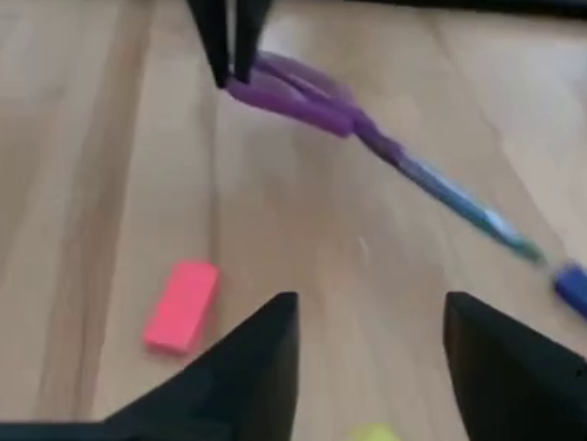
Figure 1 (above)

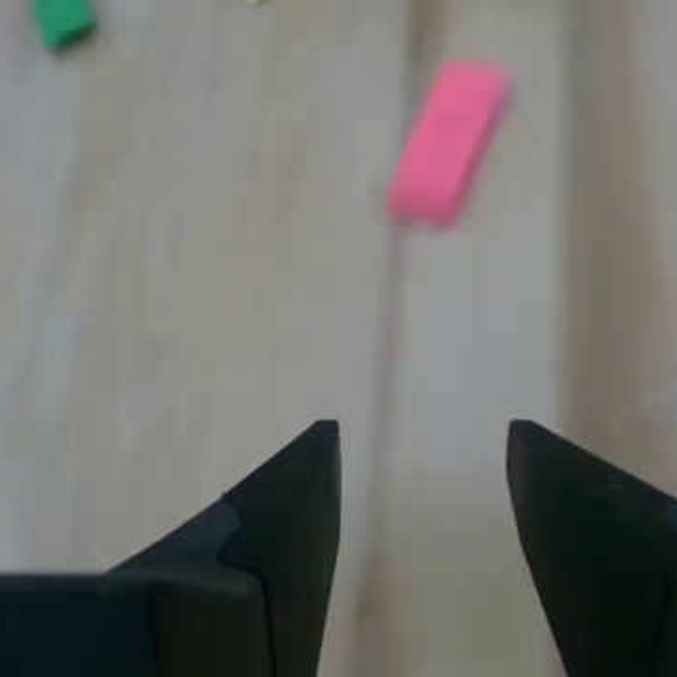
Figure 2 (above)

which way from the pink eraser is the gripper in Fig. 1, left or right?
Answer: right
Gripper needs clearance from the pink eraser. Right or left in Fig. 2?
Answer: left
